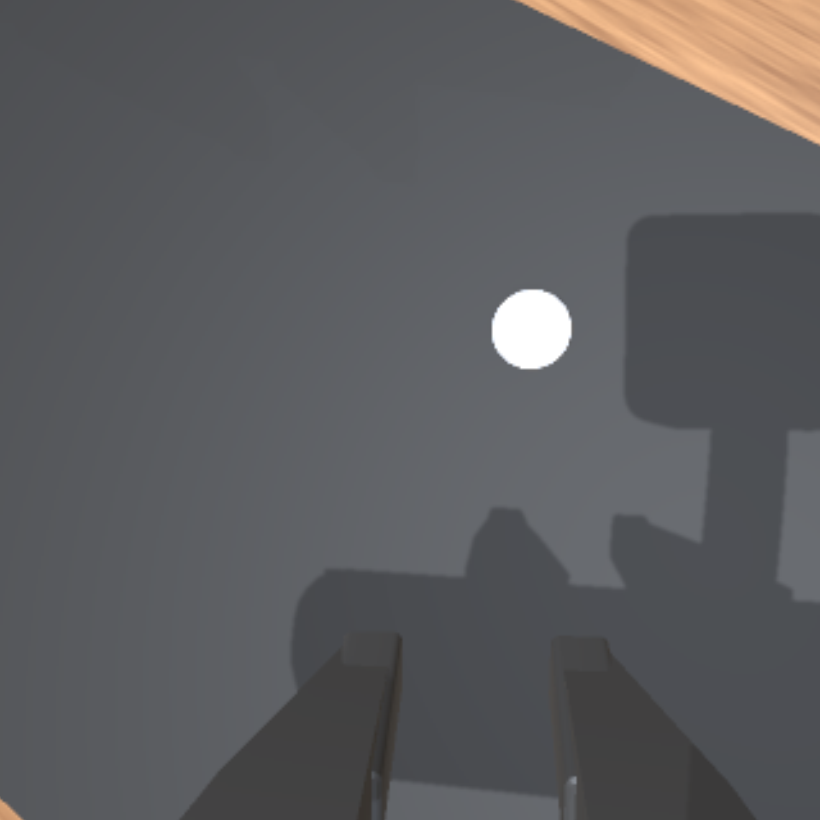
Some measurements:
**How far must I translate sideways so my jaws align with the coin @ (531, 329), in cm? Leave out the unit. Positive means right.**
+1.3

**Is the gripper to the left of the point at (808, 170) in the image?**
Yes.

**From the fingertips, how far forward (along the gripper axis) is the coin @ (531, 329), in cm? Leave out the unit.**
13.4

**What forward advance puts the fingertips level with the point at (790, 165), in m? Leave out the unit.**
0.141

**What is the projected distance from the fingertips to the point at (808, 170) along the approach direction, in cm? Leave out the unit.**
13.9

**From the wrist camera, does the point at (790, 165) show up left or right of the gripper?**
right

